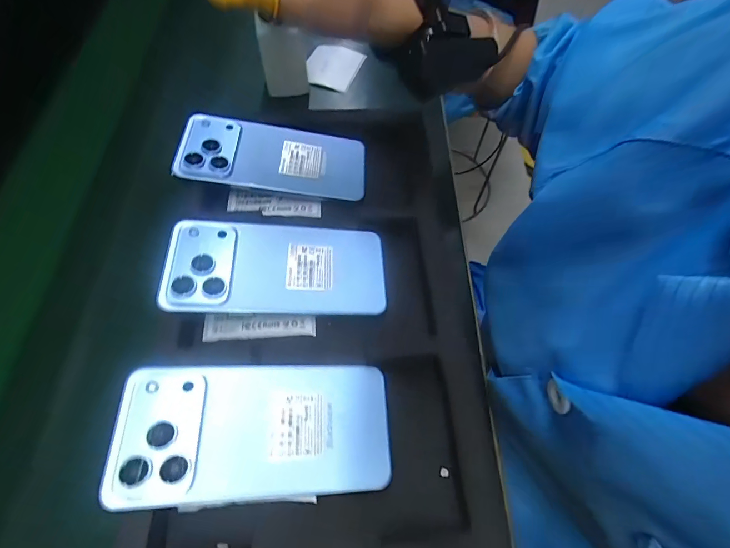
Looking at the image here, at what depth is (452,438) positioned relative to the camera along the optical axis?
24.7cm

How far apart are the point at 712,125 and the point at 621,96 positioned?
7.2 cm

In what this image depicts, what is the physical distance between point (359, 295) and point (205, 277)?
11.3 cm

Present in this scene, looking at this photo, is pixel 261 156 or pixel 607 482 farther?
pixel 261 156

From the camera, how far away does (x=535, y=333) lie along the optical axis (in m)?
0.248

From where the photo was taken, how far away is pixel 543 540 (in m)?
0.265

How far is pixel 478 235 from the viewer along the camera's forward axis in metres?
1.401

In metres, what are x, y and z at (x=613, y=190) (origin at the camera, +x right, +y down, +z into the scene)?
(0.141, -0.047, 0.206)

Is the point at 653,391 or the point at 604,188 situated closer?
the point at 653,391

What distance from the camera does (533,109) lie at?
1.034 ft

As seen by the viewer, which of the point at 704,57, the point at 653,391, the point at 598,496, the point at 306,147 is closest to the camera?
the point at 653,391

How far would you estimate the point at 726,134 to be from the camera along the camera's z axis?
0.557 ft

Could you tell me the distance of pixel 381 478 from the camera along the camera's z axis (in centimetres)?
23.1

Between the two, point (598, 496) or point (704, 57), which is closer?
point (704, 57)

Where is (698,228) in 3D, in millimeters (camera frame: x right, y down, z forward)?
(160, -22, 175)

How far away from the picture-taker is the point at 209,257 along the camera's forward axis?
270 millimetres

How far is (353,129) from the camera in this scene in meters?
0.368

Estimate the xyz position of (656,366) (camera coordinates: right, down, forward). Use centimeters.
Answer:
(13.2, 4.2, 16.5)

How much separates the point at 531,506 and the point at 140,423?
0.280m

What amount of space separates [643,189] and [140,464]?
0.314m

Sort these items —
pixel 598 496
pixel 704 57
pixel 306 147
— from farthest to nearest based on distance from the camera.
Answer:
1. pixel 306 147
2. pixel 598 496
3. pixel 704 57

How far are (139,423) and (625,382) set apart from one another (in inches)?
10.33

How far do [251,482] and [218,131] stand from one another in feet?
0.939
